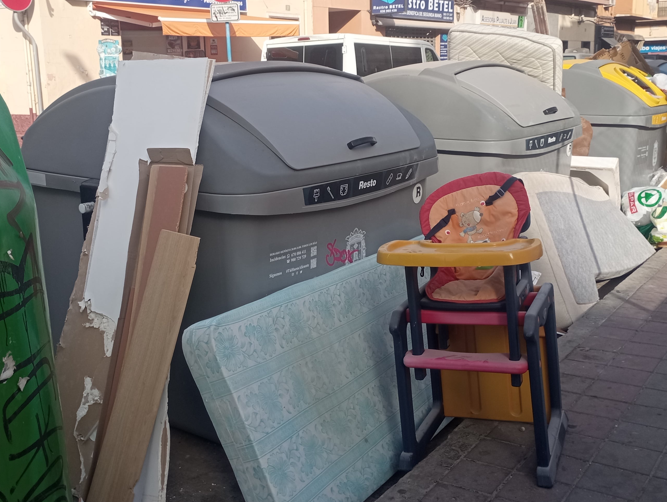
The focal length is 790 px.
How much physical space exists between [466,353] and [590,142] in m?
5.19

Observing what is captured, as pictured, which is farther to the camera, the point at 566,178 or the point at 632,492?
the point at 566,178

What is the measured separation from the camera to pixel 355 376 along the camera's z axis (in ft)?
10.4

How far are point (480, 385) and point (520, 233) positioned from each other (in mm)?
695

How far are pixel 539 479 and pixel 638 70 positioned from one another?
654 centimetres

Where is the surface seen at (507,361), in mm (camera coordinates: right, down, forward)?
(630, 400, 2914)

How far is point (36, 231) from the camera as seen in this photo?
2.03m

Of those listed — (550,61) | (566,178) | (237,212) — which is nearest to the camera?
(237,212)

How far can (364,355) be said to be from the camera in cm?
327

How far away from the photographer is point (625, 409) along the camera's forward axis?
12.1 ft

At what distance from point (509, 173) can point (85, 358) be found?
280 cm

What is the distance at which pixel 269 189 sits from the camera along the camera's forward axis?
2.97 meters

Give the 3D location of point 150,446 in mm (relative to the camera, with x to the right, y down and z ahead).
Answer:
(-638, 680, 2764)

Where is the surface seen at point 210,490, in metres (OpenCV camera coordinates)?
(-0.48, 0.93, 3.11)

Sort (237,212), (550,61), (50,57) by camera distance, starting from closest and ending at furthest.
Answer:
(237,212), (550,61), (50,57)

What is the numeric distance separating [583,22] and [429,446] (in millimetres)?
33534

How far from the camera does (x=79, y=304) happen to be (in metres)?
3.04

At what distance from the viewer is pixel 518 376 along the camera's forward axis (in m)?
3.18

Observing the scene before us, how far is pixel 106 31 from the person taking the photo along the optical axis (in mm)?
14099

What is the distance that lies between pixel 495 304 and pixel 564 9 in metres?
32.5

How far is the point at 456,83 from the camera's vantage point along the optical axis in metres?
5.32

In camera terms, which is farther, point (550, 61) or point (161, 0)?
point (161, 0)

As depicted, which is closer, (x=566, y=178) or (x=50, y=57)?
(x=566, y=178)
